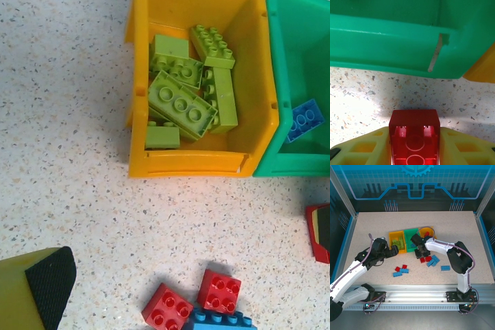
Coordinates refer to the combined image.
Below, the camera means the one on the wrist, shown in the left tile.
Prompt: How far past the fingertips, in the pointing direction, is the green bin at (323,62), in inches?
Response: 11 in

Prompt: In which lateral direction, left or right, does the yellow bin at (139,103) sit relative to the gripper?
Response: Left

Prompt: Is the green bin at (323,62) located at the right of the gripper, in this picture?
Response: Yes

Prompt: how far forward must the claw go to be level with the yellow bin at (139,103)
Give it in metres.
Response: 0.12 m

